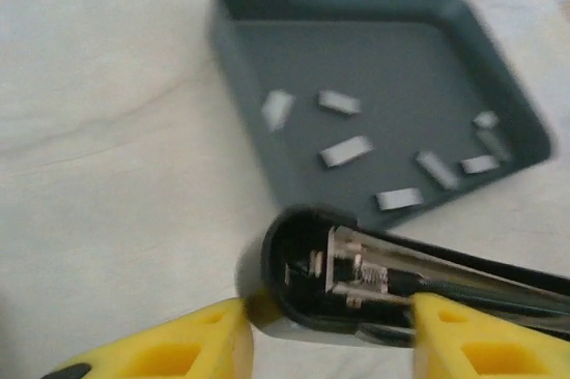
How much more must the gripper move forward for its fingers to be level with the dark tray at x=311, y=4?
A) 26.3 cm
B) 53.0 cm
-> A
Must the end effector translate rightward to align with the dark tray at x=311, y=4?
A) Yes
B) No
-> B
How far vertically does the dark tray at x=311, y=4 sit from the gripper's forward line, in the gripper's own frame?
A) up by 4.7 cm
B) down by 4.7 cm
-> A
